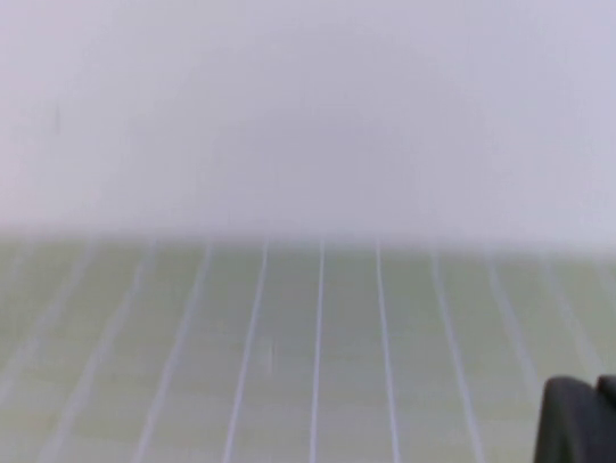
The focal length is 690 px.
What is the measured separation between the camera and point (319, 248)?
0.621m

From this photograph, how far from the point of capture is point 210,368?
0.463 m

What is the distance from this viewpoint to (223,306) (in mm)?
530

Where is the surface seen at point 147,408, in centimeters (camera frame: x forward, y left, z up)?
(42.7, 9.9, -10.9)

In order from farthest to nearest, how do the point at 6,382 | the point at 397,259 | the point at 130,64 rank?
the point at 397,259 > the point at 130,64 > the point at 6,382

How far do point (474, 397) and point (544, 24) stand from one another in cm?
29.5

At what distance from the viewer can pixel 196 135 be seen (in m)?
0.580

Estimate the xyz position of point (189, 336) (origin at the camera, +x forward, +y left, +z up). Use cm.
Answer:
(49.3, 8.4, -7.5)

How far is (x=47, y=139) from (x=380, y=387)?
341mm

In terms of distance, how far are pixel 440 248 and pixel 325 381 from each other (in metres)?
0.221

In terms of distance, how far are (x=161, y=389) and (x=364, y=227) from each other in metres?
0.253

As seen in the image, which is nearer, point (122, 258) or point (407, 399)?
point (407, 399)

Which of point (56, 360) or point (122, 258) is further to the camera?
point (122, 258)

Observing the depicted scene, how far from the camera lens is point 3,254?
57.4 cm

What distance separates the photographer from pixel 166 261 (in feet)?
1.908

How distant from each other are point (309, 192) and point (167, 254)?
133 mm

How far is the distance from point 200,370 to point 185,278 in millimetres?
115

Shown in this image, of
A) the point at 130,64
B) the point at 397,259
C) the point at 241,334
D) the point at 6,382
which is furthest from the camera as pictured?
the point at 397,259

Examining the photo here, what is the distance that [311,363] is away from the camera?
47.6 cm

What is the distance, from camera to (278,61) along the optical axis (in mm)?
553

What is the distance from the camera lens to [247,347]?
487mm

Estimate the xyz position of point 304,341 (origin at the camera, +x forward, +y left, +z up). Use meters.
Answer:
(0.496, 0.002, -0.079)

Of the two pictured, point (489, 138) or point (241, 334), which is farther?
point (489, 138)
